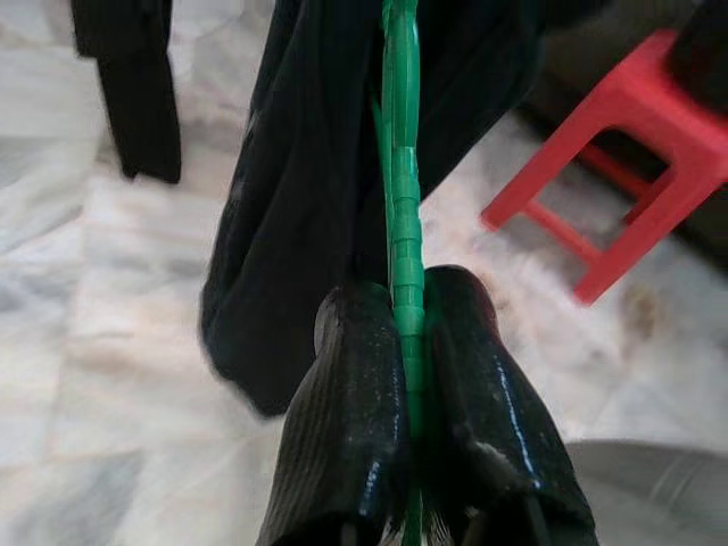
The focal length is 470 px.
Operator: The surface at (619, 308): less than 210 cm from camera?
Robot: yes
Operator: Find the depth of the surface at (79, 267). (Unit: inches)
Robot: 34.8
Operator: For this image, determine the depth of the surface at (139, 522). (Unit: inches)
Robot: 27.8
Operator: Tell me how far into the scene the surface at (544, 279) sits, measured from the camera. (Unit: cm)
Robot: 108.8
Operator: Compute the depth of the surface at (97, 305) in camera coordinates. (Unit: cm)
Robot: 85.6
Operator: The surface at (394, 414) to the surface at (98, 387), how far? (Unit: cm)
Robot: 88.2
